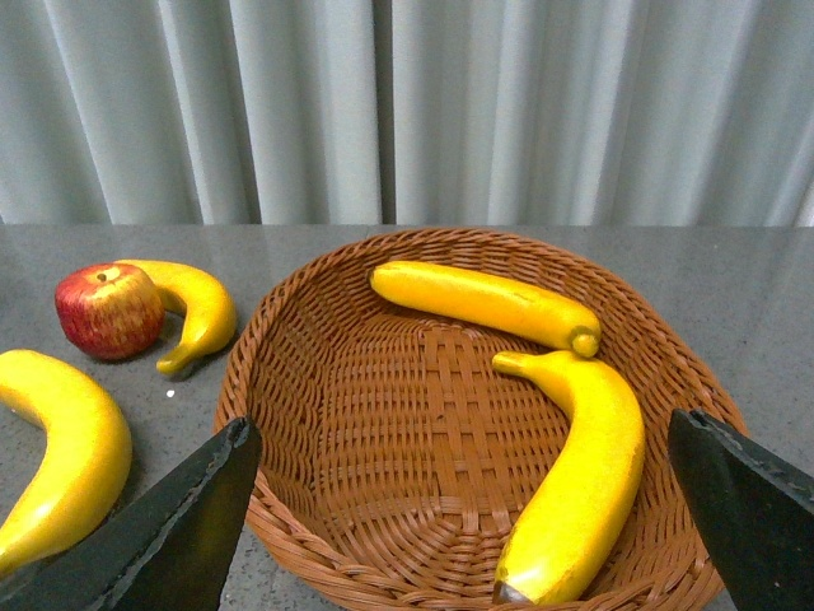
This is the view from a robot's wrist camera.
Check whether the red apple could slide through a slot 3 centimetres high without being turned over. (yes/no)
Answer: No
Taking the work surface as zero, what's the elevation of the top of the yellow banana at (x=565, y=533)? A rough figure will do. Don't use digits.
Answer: Five centimetres
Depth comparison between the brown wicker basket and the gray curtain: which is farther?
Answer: The gray curtain
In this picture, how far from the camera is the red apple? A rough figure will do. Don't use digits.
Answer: Thirty-seven centimetres
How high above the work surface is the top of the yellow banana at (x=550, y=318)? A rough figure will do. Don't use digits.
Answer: Six centimetres
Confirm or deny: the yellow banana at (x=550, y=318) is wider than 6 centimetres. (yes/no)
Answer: No
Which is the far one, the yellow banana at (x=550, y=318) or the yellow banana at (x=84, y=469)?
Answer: The yellow banana at (x=550, y=318)
